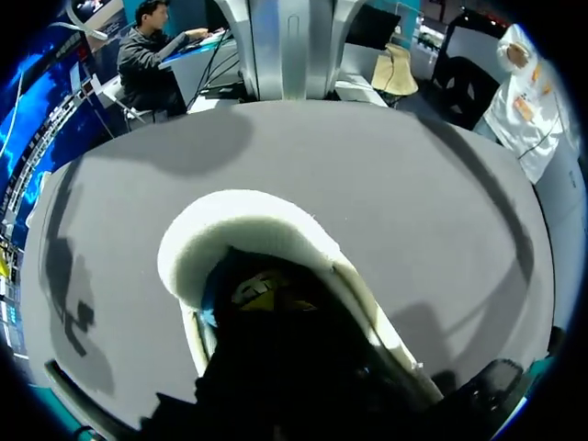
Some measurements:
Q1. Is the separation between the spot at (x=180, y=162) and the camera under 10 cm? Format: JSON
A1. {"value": false}

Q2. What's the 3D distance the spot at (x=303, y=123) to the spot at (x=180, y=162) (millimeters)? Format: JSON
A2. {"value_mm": 164}

